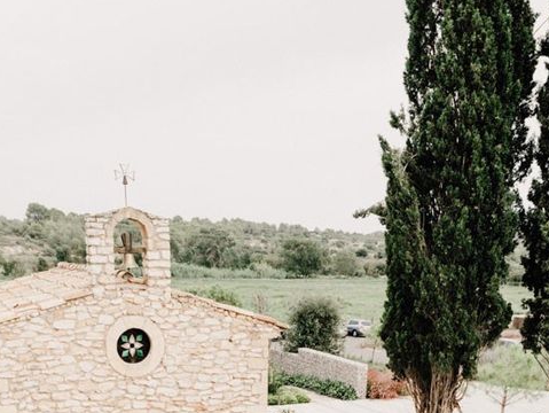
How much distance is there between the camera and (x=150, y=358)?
27.9 feet

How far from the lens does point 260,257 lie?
5547cm

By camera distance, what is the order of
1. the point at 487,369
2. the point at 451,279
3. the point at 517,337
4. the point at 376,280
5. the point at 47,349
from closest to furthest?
1. the point at 47,349
2. the point at 451,279
3. the point at 487,369
4. the point at 517,337
5. the point at 376,280

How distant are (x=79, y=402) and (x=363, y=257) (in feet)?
196

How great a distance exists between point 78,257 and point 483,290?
31242 millimetres

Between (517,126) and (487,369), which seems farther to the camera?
(487,369)

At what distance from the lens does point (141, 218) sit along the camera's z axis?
27.3 feet

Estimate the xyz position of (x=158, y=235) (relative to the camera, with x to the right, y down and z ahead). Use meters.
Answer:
(-1.81, 0.46, 8.50)

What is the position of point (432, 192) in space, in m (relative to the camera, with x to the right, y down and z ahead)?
(3.12, -0.28, 10.81)

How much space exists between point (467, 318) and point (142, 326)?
5.87 meters

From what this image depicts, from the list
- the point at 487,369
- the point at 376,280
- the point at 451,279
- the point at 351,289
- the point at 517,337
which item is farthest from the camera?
the point at 376,280

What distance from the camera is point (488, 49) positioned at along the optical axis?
9.95 m

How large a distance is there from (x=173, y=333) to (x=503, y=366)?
1301cm

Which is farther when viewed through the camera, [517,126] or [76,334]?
[517,126]

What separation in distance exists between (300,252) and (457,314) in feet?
144

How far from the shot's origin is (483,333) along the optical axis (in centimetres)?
1063

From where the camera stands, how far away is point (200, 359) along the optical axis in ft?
28.9

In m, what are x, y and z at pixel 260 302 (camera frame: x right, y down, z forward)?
(-0.69, 4.79, 27.20)

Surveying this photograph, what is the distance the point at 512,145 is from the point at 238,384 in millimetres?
7008

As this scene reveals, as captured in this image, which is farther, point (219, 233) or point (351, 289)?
point (219, 233)

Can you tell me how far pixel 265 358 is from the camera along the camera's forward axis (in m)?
9.19

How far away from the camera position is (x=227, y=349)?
8.96m

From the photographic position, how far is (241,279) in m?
48.1
